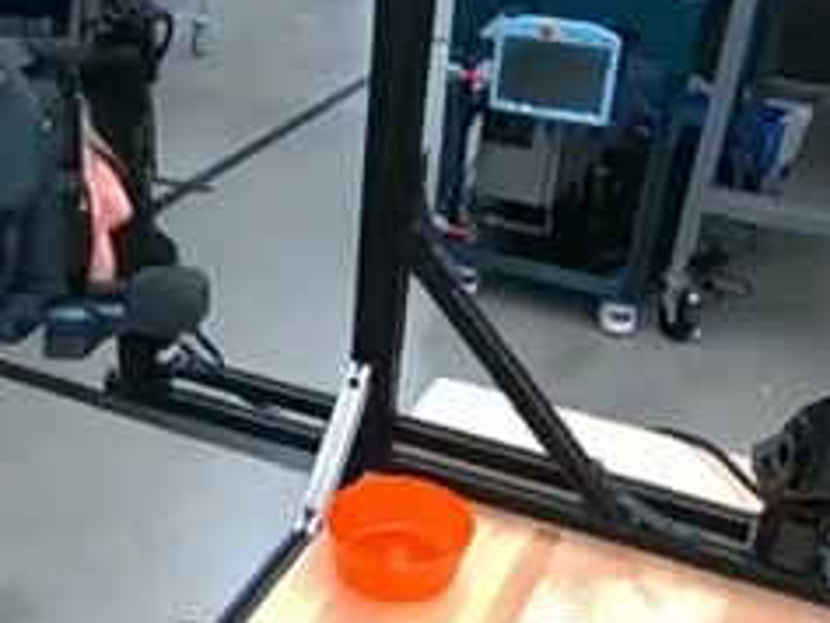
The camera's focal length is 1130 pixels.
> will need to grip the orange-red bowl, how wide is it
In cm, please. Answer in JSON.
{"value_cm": 11.1}
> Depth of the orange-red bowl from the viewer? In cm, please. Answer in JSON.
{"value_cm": 91.2}
